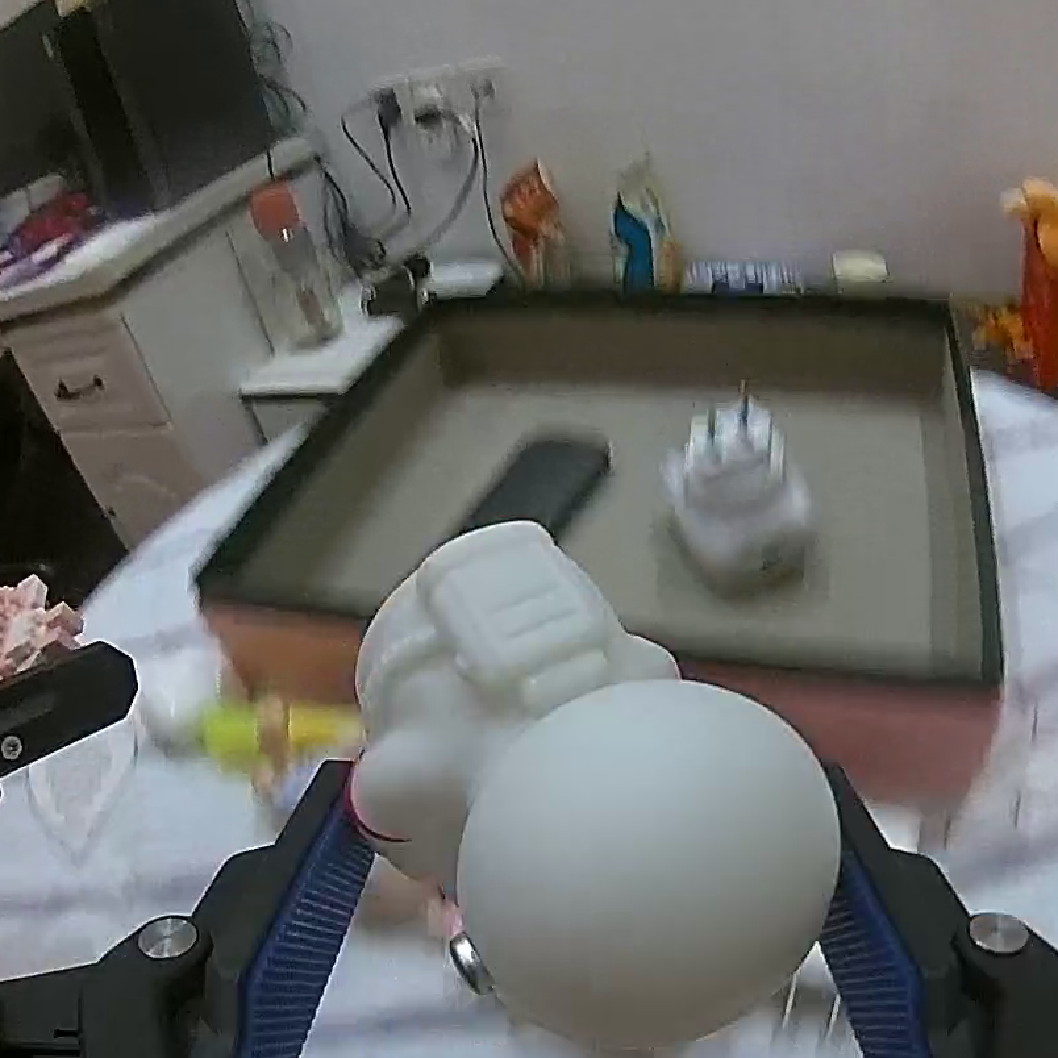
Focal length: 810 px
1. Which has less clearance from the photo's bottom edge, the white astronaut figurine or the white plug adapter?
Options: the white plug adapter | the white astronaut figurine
the white astronaut figurine
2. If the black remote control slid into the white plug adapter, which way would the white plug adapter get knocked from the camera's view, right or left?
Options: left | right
right
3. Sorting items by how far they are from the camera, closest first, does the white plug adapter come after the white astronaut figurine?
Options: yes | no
yes
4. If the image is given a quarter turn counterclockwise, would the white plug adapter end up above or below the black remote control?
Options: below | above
above
